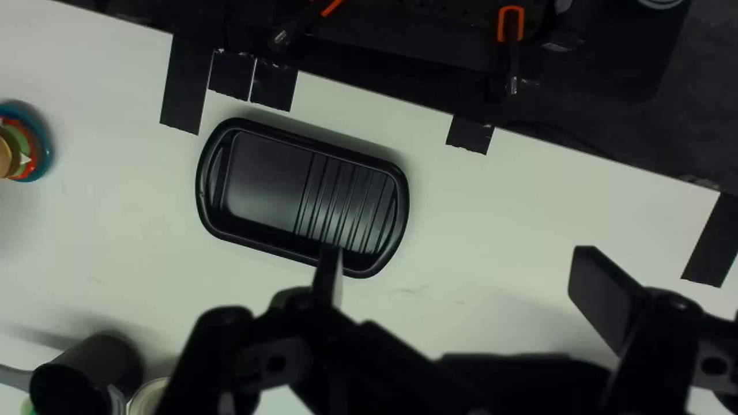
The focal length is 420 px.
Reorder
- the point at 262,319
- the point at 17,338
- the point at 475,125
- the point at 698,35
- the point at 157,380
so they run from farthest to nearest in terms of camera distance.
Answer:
the point at 698,35 > the point at 17,338 > the point at 157,380 > the point at 475,125 > the point at 262,319

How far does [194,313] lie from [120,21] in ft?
1.258

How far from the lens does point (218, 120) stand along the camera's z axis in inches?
20.52

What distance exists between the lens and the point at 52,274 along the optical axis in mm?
597

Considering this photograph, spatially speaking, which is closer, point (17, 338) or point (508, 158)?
point (508, 158)

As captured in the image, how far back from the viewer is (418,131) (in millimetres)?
508

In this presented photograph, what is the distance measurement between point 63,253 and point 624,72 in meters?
0.770

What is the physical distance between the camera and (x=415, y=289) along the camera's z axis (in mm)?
559

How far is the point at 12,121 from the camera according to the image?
0.518m

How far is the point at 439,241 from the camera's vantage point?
542 mm

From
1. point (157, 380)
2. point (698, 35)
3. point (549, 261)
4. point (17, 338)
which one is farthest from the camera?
point (698, 35)

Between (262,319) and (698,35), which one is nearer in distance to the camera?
(262,319)

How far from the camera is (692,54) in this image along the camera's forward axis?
111.7 cm

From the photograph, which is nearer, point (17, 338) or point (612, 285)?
point (612, 285)

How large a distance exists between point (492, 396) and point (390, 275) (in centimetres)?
48.0

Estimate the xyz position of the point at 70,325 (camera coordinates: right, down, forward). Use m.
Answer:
(-0.438, 0.169, 0.617)

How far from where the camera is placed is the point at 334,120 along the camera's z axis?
1.676 ft

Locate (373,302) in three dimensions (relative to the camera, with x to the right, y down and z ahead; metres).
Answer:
(0.003, 0.126, 0.569)

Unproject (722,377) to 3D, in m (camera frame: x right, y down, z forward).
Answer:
(0.093, 0.045, 0.113)

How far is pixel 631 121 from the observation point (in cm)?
117.4

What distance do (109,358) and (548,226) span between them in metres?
0.605

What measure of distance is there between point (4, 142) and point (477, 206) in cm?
57.6

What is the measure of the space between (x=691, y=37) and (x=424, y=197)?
1.057 m
